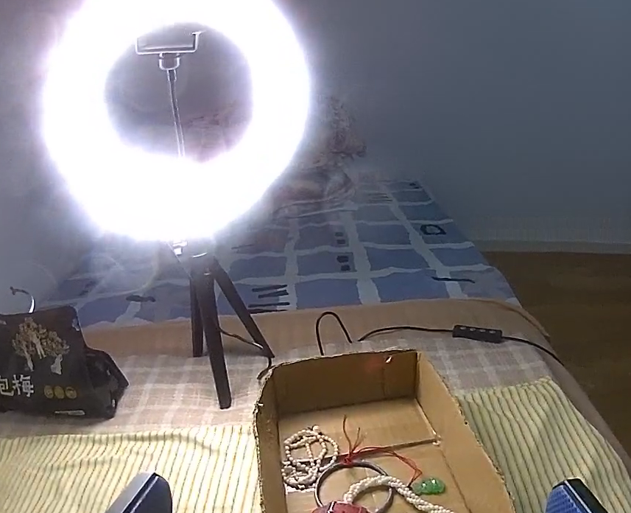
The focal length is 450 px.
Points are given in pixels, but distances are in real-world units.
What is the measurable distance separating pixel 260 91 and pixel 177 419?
1.205ft

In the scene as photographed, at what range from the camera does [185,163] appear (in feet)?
1.535

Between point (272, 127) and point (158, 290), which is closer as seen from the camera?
point (272, 127)

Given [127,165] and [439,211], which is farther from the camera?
[439,211]

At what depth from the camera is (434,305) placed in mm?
702

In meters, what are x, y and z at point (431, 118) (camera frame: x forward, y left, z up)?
(1.672, -0.435, 0.549)

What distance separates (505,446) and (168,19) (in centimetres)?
54.4

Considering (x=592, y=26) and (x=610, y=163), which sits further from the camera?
(x=610, y=163)

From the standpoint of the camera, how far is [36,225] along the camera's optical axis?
951 mm

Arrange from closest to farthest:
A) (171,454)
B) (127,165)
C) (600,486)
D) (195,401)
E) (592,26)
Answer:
(600,486) → (171,454) → (127,165) → (195,401) → (592,26)

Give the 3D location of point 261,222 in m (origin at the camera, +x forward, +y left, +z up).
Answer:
(1.254, 0.151, 0.095)

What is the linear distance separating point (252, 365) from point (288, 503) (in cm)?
24.4

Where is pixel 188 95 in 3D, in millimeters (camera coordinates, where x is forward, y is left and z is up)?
(442, 132, 171)

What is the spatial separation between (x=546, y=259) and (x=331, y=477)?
170.2 centimetres

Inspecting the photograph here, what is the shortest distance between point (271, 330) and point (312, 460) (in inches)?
11.08

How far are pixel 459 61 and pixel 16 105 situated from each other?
1474 mm

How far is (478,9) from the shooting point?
149.8 centimetres

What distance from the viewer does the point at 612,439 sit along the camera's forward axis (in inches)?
15.59

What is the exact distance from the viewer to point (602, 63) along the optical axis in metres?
1.523

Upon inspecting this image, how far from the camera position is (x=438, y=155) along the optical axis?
1727 millimetres

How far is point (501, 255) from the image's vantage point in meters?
1.814

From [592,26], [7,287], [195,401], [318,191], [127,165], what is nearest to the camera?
[127,165]

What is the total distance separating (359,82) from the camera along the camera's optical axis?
1632mm
